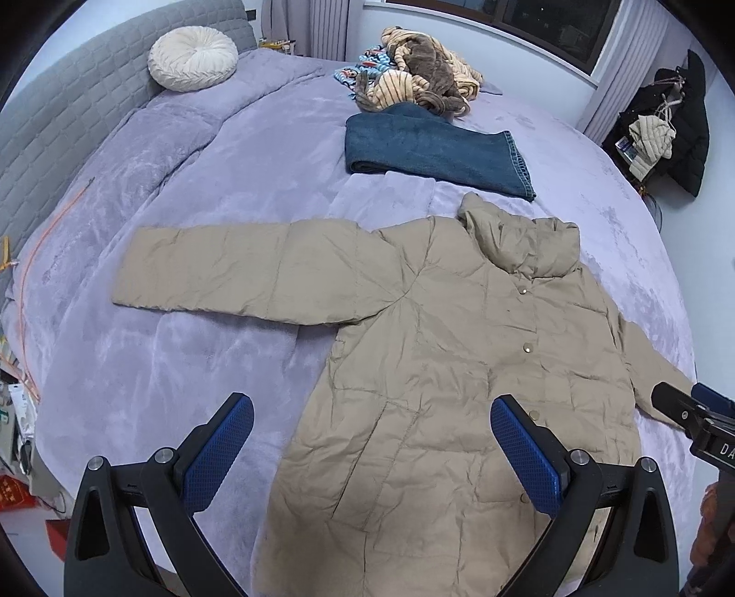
Find the distance between the point at (387, 532) and the camera. -> 239 millimetres
Estimate, in the real 3D scene, the distance from the point at (226, 104) to the point at (350, 164). -> 600 millimetres
Measure the point at (393, 372) to the point at (387, 532), straight line. -> 187 millimetres
